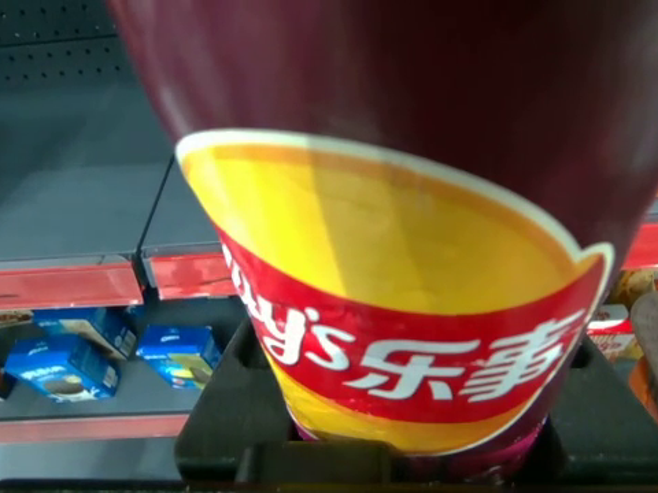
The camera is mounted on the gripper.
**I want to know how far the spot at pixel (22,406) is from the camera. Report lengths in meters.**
About 0.799 m.

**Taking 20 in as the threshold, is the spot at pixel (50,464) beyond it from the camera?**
Yes.

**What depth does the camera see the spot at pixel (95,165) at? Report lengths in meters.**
About 0.504 m.

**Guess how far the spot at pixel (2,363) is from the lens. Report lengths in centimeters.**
About 80.0 cm.

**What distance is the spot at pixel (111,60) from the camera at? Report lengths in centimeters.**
About 59.2 cm.

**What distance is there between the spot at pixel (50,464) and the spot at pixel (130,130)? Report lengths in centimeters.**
About 98.4 cm.

